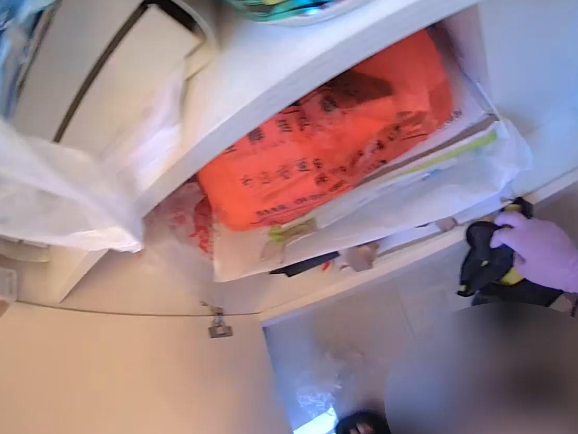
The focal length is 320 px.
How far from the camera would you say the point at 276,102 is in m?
0.14

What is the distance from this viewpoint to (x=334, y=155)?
316mm

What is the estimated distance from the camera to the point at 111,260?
1.597 ft

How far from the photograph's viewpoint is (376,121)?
0.29 meters

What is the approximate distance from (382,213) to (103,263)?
0.47 m

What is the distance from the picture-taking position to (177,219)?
0.48m

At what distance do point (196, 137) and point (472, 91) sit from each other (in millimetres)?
340

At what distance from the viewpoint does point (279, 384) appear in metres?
0.67

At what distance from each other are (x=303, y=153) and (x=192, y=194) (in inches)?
9.38

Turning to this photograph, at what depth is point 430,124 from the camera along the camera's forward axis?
1.021ft

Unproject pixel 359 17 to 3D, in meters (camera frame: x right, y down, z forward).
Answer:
(0.024, -0.078, 0.107)

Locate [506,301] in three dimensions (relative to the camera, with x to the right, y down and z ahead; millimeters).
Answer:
(375, 164, 464)

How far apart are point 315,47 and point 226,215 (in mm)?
328

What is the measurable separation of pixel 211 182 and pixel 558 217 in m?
0.60

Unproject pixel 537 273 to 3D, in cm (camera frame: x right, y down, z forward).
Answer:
(32.5, 8.6, 33.4)

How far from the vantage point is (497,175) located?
1.080 ft

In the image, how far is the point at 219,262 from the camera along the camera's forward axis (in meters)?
0.52

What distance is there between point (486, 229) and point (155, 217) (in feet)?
1.69
